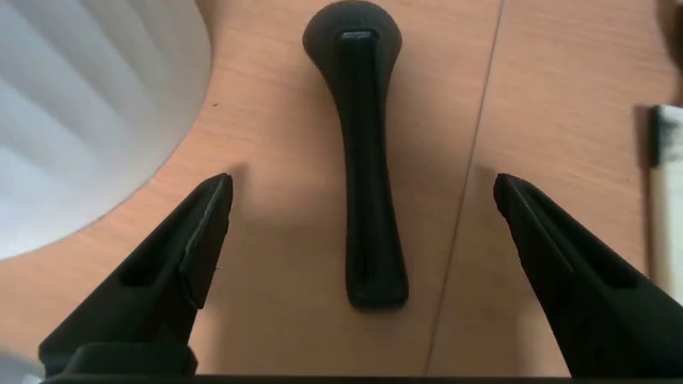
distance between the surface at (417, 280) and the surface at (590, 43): 17 centimeters
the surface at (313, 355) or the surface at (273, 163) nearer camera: the surface at (313, 355)
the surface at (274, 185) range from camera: 16 centimeters
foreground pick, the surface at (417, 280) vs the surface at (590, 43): the surface at (417, 280)
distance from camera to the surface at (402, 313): 14 centimeters
